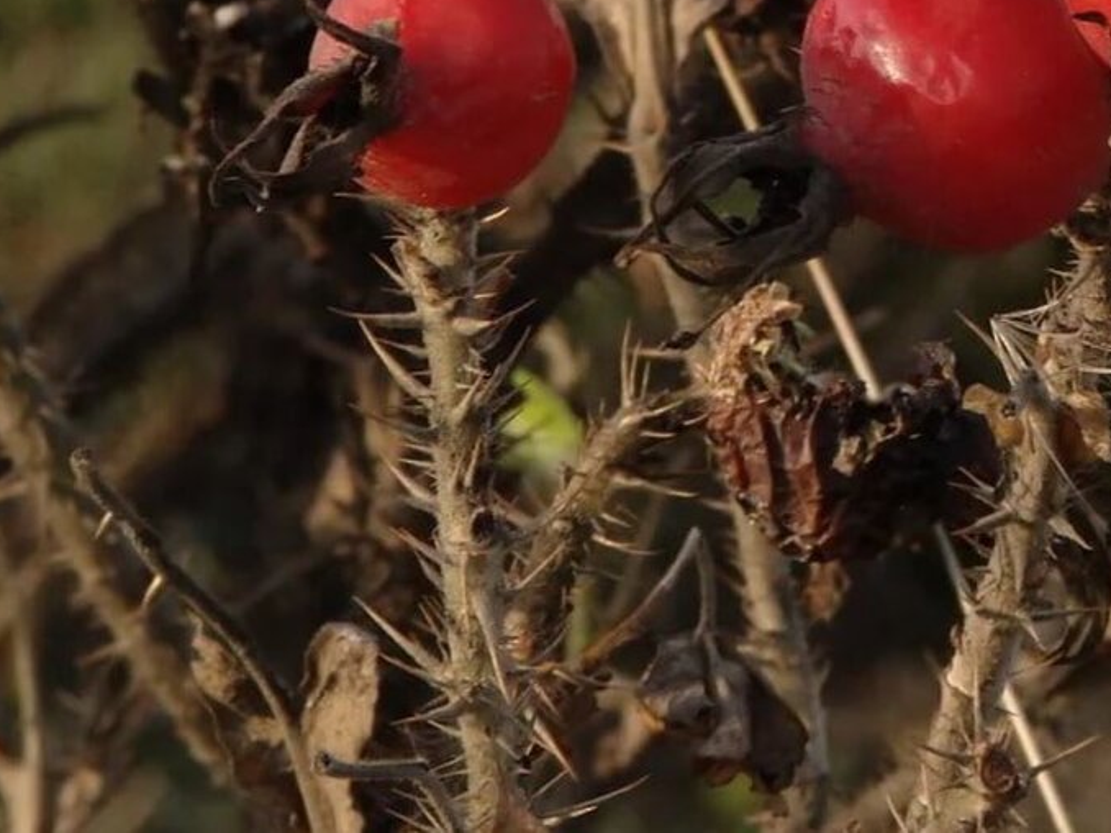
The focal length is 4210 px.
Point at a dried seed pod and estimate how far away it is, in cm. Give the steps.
Position in the image: (834, 441)
Opposite edges: (702, 371), (972, 517)
Apparent size = sqrt((972 - 702)^2 + (517 - 371)^2) = 307 px
Actual size: about 2.3 cm
Distance from the camera = focal length * actual size / apparent size = 4210 * 2.3 / 307 = 31.5 cm
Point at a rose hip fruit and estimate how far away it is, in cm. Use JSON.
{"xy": [956, 92], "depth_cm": 29.6}
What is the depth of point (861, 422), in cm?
31.8
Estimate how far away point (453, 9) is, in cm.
29.9
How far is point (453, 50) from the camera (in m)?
0.298
